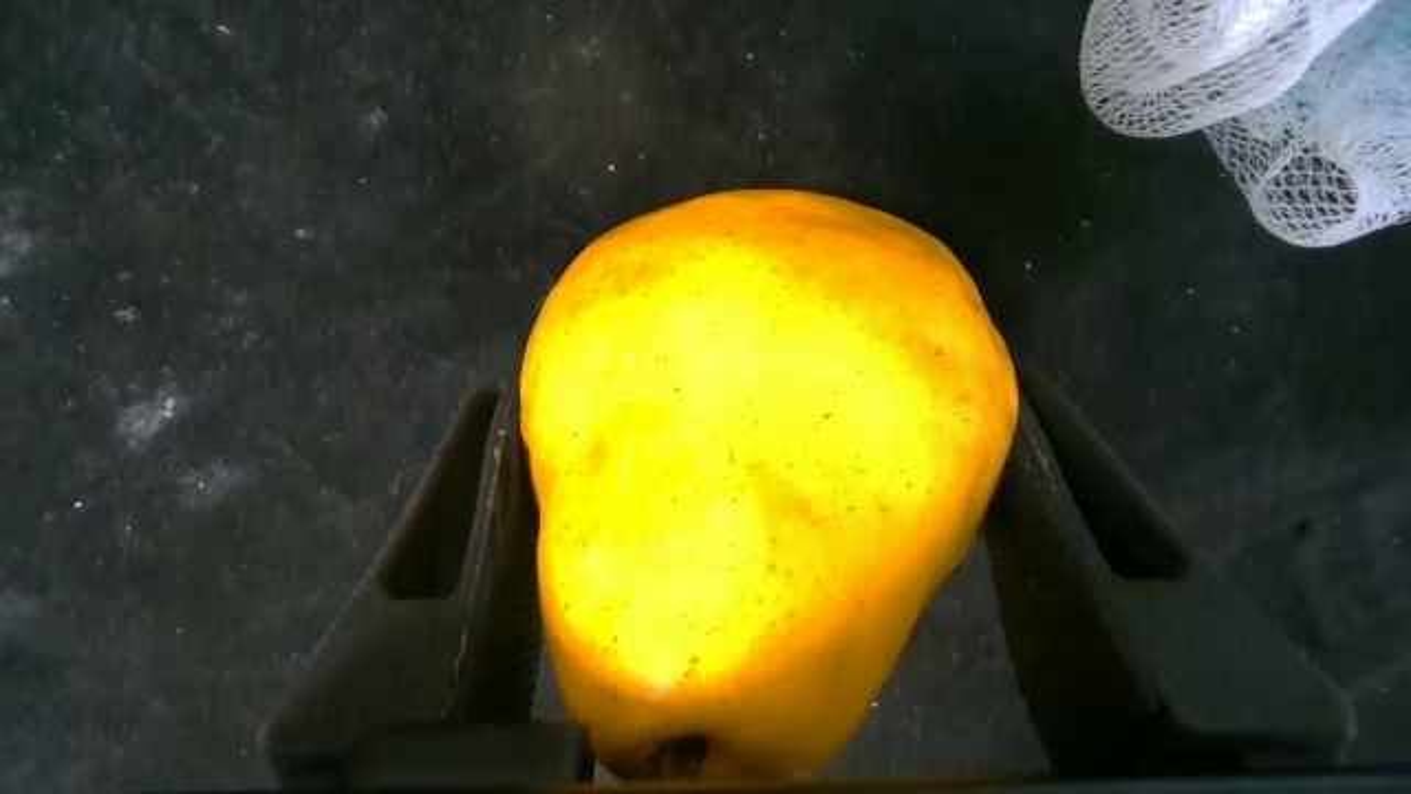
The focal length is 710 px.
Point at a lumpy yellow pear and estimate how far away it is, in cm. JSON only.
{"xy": [761, 473], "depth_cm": 7.2}
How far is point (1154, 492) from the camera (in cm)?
15.5
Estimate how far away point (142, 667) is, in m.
0.15
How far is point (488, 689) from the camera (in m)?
0.08
